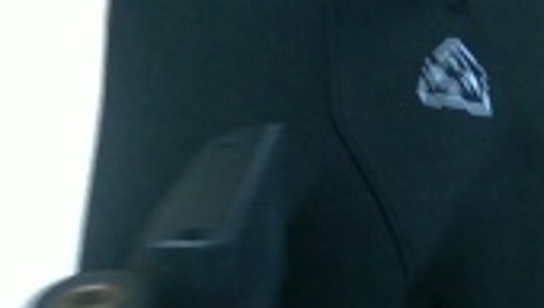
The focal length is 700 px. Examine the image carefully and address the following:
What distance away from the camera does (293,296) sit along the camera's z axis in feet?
0.42

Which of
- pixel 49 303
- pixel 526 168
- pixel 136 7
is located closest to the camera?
pixel 49 303

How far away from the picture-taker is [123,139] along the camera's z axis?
0.483 ft

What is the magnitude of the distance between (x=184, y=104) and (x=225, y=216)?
0.07 metres

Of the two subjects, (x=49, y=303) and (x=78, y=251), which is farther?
(x=78, y=251)

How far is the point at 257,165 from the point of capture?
97mm

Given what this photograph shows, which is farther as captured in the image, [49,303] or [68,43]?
[68,43]

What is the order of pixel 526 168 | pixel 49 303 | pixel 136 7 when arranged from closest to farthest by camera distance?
pixel 49 303 < pixel 526 168 < pixel 136 7

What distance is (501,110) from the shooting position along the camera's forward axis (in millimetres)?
143

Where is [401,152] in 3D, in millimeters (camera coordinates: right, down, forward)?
(27, 0, 140)

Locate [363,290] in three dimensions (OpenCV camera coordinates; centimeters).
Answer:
(1.7, 2.6, 12.9)

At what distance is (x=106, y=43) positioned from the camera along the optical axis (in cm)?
16.0

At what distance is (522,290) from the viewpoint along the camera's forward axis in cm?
12.7

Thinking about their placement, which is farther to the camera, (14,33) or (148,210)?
(14,33)

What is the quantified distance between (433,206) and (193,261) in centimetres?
6.9

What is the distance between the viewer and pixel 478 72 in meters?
0.15

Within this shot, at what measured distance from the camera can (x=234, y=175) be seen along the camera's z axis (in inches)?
3.70

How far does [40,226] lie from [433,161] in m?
0.08

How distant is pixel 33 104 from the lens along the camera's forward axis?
161mm

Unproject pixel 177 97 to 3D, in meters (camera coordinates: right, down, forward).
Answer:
(-0.019, -0.011, 0.150)

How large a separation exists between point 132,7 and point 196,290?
0.10 m
